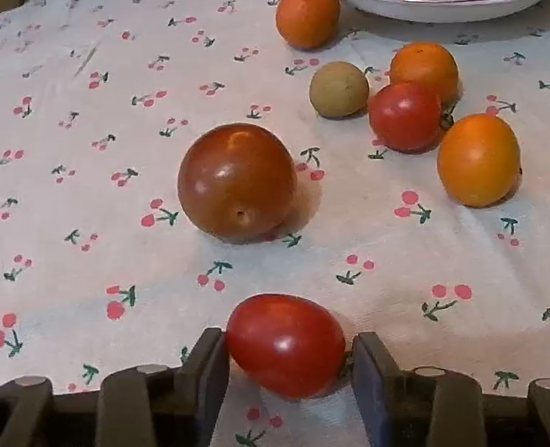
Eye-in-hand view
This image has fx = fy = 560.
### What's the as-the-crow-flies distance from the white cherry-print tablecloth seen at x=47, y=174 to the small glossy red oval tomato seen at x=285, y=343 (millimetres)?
~159 millimetres

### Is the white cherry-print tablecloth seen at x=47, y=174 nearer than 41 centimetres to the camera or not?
yes

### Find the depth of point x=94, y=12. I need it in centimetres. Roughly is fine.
~35 centimetres

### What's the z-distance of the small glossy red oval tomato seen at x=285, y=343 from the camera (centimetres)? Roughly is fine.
~15 centimetres

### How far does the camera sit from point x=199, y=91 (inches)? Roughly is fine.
~11 inches

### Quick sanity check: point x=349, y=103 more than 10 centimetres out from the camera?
yes

